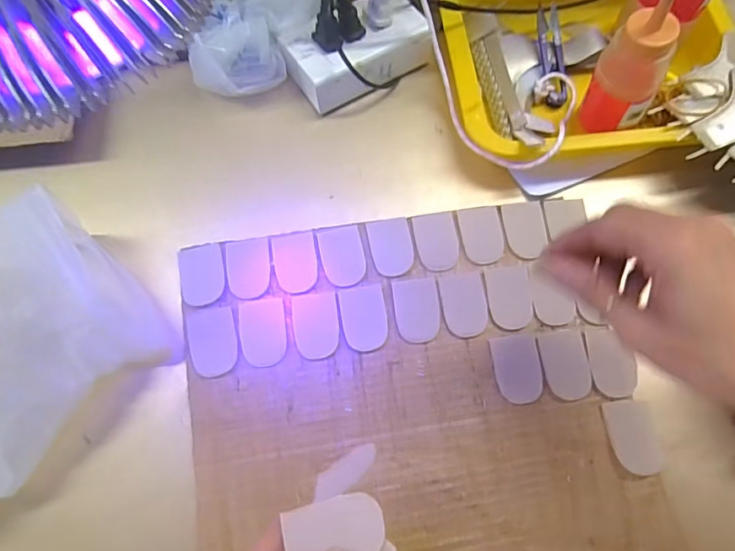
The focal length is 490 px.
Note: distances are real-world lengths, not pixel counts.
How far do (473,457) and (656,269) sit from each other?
7.20 inches

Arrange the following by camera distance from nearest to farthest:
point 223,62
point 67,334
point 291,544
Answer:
point 291,544 → point 67,334 → point 223,62

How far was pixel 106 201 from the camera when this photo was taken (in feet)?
1.31

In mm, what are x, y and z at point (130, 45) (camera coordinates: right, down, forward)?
(-79, -77, 162)

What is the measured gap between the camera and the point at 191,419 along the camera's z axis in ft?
1.14

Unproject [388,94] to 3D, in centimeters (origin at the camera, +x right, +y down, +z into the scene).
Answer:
(1.9, -16.5, 43.5)

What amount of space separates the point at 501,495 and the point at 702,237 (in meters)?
0.21

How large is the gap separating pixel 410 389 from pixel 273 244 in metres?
0.15

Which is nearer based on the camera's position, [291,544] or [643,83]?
[291,544]

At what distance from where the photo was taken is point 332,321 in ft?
1.18

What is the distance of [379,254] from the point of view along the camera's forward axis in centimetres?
37.5

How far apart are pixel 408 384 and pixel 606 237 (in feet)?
0.56

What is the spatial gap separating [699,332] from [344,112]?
32.6 centimetres

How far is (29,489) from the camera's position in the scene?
335 mm

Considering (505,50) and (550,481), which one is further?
(505,50)

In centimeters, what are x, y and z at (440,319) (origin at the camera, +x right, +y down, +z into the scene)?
(5.4, 3.2, 35.9)

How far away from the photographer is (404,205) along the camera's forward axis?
39.5cm

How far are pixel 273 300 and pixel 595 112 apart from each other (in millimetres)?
294

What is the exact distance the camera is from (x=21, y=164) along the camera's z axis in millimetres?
404

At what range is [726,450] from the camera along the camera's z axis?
0.33m

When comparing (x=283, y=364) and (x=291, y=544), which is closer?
(x=291, y=544)

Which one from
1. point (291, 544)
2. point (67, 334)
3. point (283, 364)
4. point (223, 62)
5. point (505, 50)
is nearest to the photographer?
point (291, 544)

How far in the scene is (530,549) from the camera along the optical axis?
12.40 inches
